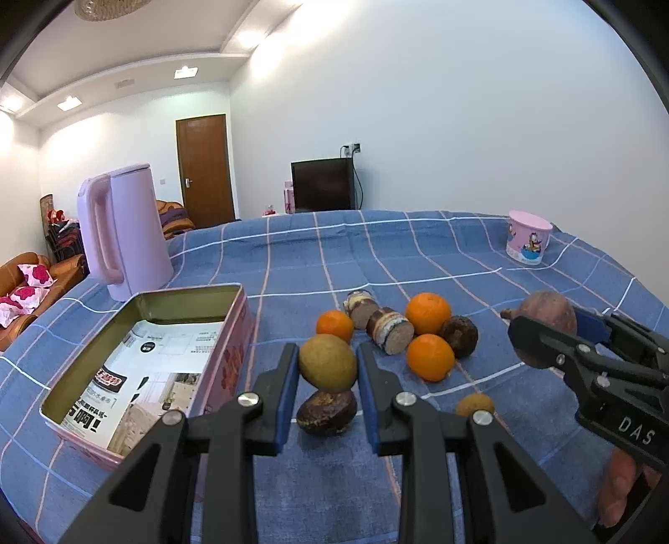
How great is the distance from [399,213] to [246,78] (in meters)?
3.810

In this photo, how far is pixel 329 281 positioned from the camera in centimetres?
35.2

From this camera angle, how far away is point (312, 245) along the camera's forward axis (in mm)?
441

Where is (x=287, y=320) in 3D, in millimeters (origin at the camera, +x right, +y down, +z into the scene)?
(-43, 37, 271)

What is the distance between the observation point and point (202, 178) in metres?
3.621

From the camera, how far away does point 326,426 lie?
133 mm

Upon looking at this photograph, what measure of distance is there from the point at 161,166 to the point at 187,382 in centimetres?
432.3

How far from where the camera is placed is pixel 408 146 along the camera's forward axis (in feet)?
4.241

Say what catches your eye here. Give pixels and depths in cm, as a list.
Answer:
- tall pink kettle [121, 230]: 29.1 cm
- dark brown fruit [327, 412]: 13.8 cm
- green-brown kiwi-like fruit [327, 364]: 10.2 cm
- blue checked cloth [418, 260]: 40.9 cm
- open pink tin [236, 322]: 20.7 cm

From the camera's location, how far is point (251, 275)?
15.12 inches

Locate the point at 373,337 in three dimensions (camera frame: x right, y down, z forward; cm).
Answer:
(4.1, 4.6, 22.0)

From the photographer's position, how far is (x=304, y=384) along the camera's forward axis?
0.621 ft

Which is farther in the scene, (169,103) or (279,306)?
(169,103)

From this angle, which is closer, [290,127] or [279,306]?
[279,306]

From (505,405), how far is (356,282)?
24.2 cm

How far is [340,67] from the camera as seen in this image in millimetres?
1411

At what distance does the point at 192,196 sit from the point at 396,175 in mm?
3524

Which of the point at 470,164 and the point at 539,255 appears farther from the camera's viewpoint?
the point at 470,164
